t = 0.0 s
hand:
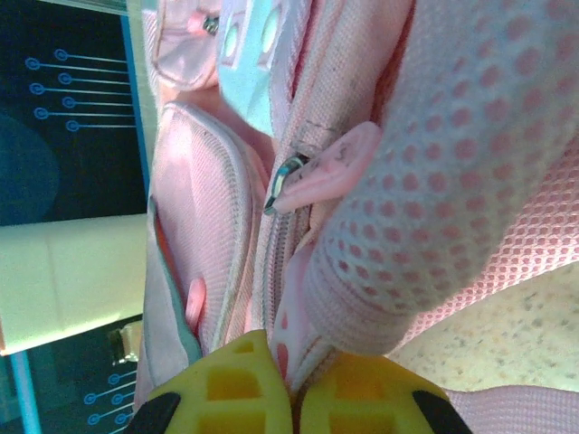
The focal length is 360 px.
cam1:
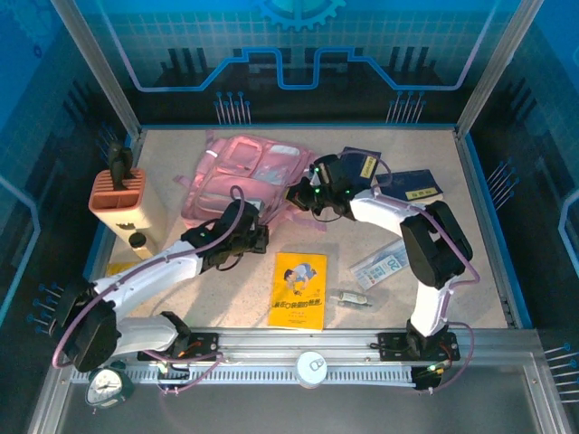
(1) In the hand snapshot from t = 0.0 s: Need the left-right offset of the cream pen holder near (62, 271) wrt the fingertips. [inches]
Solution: 9.6 inches left
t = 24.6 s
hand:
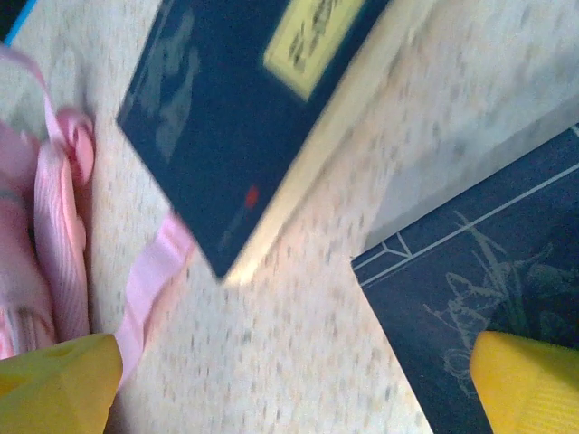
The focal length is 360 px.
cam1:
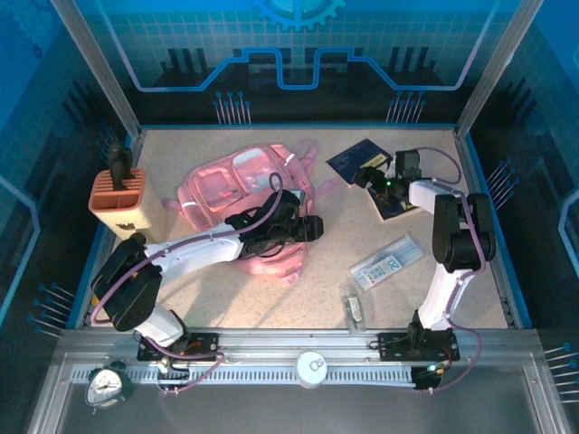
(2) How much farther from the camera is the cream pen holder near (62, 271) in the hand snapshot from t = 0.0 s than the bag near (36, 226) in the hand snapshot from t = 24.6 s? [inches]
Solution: 5.4 inches
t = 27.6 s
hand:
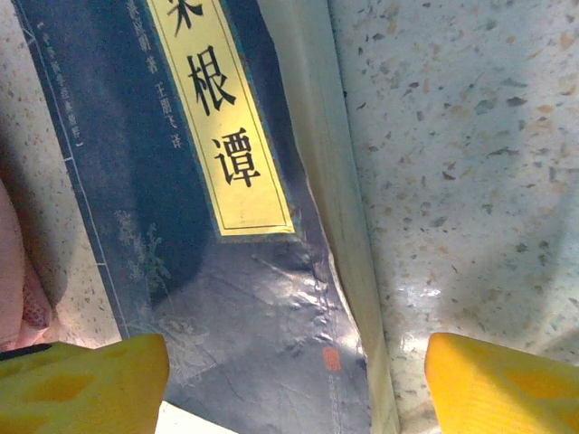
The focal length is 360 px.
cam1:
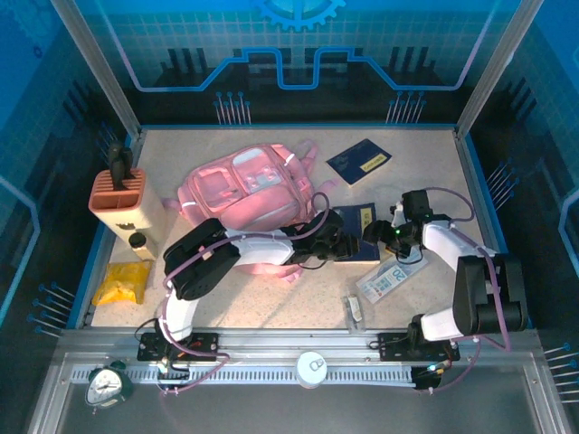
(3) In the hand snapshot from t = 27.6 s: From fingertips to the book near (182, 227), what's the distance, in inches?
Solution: 2.4 inches
